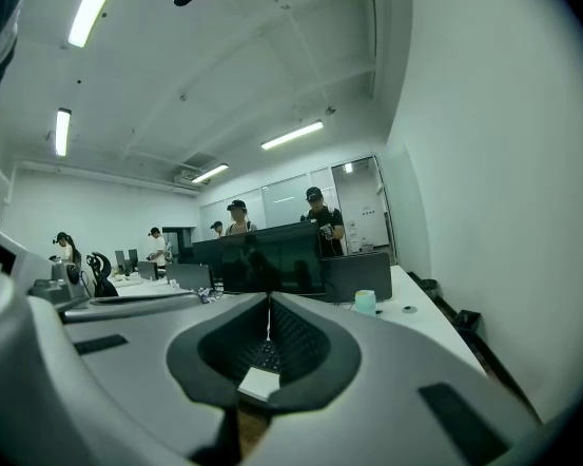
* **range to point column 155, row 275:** 1.60 metres
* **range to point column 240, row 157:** 3.66 metres
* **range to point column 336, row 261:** 0.80 metres
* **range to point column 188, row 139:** 2.65 metres
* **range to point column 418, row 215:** 1.95 metres
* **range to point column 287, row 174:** 3.34 metres
